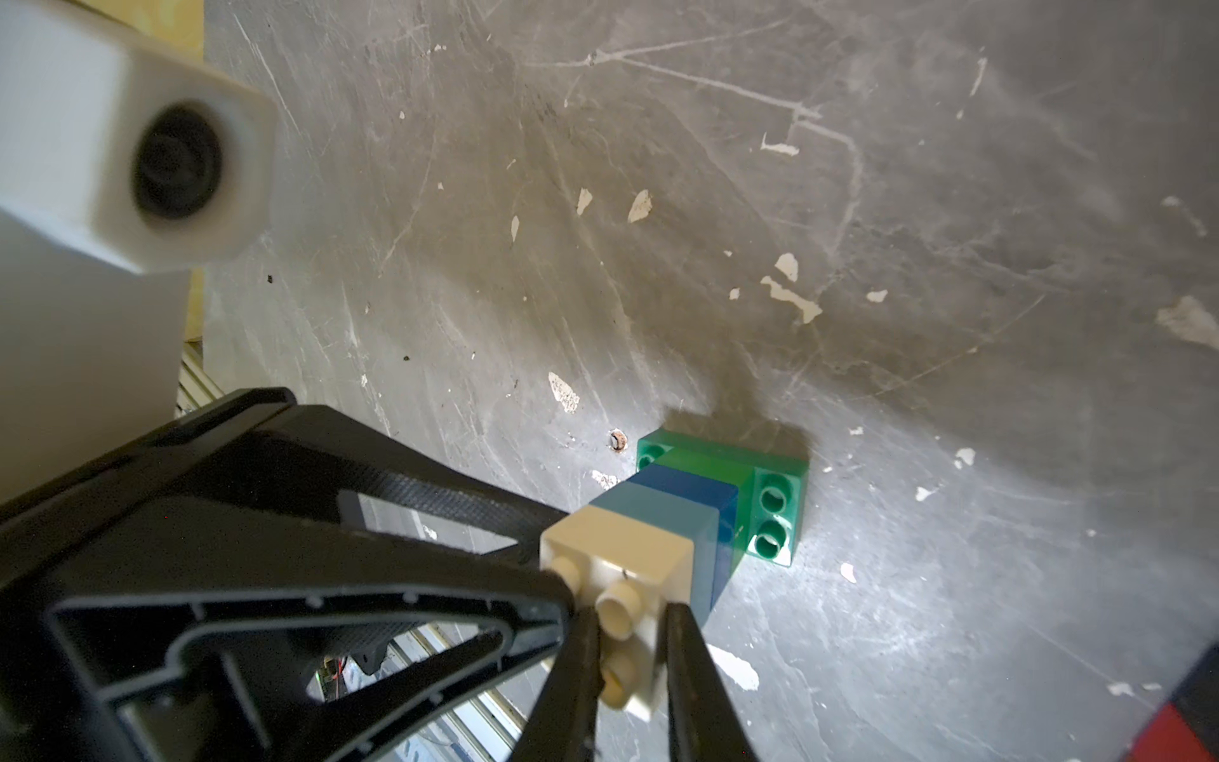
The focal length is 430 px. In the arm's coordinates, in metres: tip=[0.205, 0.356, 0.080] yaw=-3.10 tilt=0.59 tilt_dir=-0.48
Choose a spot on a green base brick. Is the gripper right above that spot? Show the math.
Green base brick: at (768, 477)
Going straight down, the gripper lands at: (625, 628)
Error right in the picture ~ 0.016 m
Error up in the picture ~ 0.014 m
Picture right, in the arm's axes = (cos(yaw), sin(yaw)) = (cos(-3.10), sin(-3.10)) = (-0.999, -0.042)
Picture up, in the arm's axes = (-sin(yaw), cos(yaw)) = (0.042, -0.999)
Move = error right * picture right + error up * picture up = 0.016 * (-0.999, -0.042) + 0.014 * (0.042, -0.999) = (-0.015, -0.015) m
Goal = tip + move = (0.205, 0.356) + (-0.015, -0.015) = (0.190, 0.341) m
Length of the move = sqrt((-0.015)**2 + (-0.015)**2) = 0.021 m
Lined up (within 0.02 m)? 0.021 >= 0.02, so no
